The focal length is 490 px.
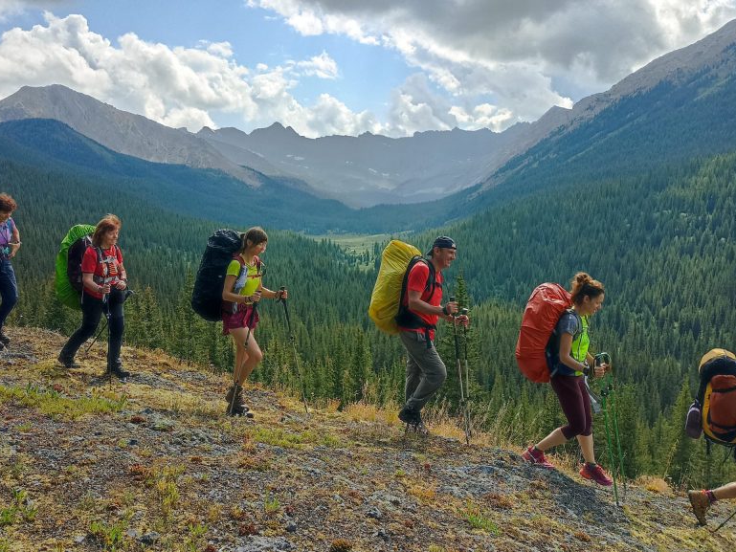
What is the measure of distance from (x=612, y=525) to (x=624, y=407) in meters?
40.6

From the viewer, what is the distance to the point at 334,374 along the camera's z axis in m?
44.2

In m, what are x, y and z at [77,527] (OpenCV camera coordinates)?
(-2.63, 2.27, 4.36)

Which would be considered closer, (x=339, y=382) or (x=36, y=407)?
(x=36, y=407)

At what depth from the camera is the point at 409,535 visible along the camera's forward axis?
206 inches

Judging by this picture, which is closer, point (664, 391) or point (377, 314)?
point (377, 314)

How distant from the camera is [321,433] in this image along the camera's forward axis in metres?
8.71

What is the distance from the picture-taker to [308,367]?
48213 millimetres

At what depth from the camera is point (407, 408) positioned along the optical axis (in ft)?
29.8

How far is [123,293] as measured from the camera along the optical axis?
961cm

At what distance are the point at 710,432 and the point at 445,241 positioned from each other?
4716 mm

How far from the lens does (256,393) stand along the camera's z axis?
466 inches

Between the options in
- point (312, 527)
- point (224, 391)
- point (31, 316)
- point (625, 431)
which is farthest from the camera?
point (31, 316)

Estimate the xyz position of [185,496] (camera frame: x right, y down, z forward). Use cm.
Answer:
(-195, 235, 516)

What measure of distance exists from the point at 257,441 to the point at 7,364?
6.01 metres

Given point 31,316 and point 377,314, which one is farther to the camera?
point 31,316

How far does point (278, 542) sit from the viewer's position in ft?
15.2

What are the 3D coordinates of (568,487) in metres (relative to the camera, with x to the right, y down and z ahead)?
(3.18, 3.36, 7.80)

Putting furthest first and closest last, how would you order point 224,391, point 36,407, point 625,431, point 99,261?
point 625,431 → point 224,391 → point 99,261 → point 36,407

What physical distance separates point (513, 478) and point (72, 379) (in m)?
8.29

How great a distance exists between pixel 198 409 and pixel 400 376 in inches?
1673

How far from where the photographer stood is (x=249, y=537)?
465 cm

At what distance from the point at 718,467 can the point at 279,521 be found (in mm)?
50654
